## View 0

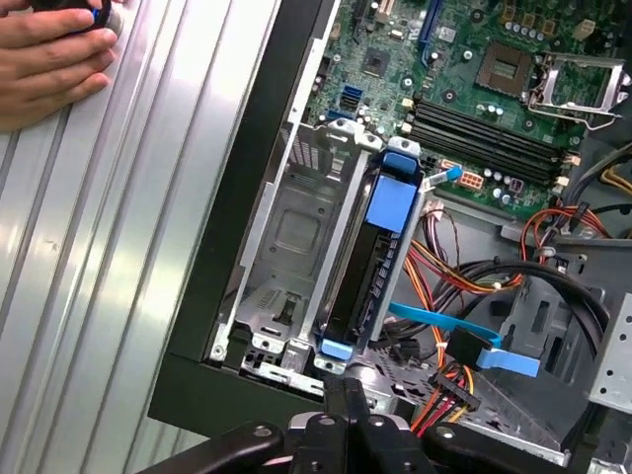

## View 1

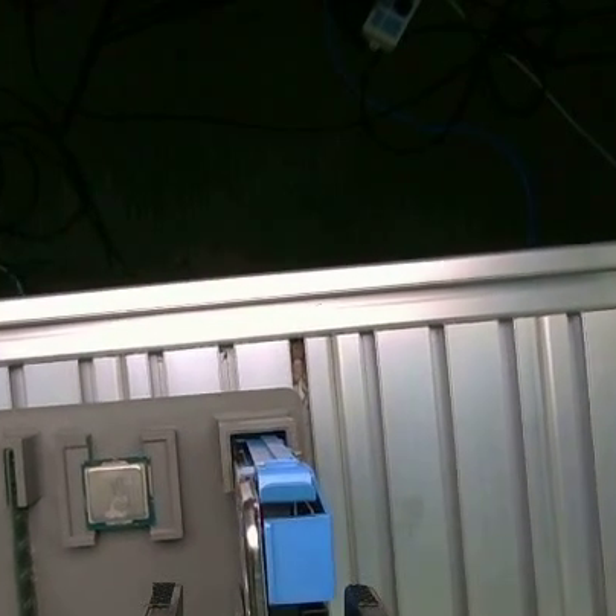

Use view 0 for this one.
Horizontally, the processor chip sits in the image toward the right.
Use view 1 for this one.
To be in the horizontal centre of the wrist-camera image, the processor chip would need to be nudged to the right.
